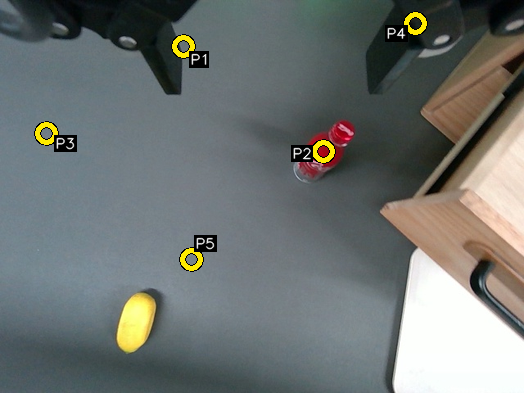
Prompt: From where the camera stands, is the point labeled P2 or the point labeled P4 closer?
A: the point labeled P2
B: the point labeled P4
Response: B

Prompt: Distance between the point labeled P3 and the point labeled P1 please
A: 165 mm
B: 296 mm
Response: B

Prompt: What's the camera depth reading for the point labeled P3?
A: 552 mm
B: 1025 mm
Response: A

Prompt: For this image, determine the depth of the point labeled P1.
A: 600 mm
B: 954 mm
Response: A

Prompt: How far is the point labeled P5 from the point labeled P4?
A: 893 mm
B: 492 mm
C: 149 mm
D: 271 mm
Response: B

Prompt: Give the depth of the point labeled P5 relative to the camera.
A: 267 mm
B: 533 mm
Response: B

